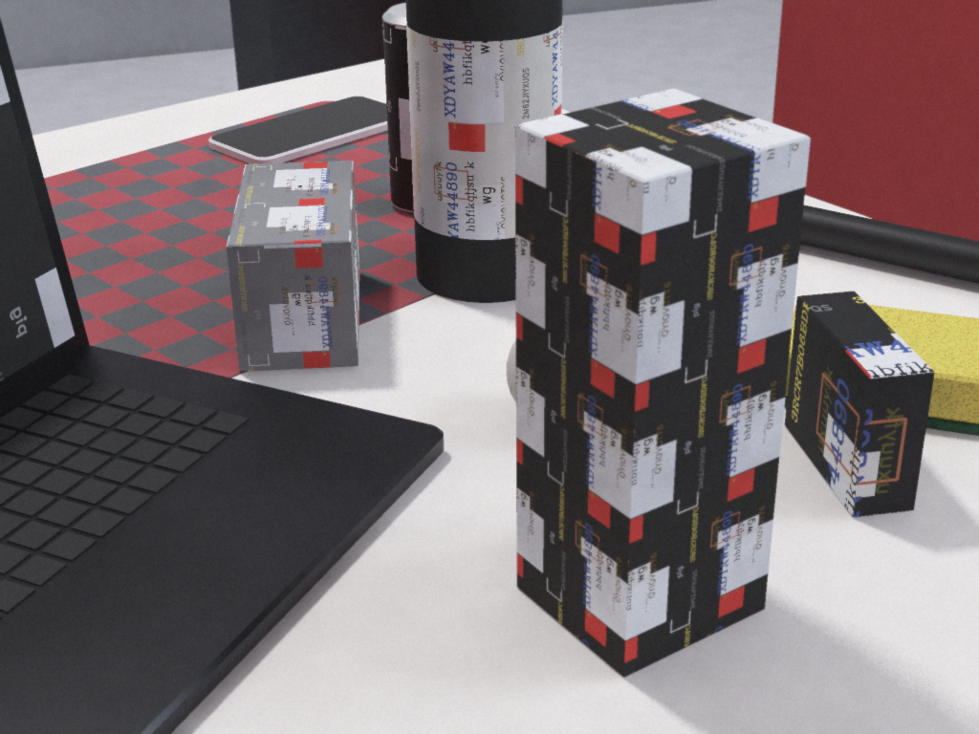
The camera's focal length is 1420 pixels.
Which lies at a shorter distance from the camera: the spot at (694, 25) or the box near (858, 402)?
The box near (858, 402), it seems.
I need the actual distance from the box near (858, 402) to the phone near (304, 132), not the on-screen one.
59.9 centimetres or so.
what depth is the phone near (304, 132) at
The phone near (304, 132) sits about 109.6 centimetres away.
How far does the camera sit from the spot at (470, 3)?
It's roughly 75.7 centimetres from the lens.
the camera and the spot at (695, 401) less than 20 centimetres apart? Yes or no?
no
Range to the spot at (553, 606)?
57.1 centimetres from the camera.
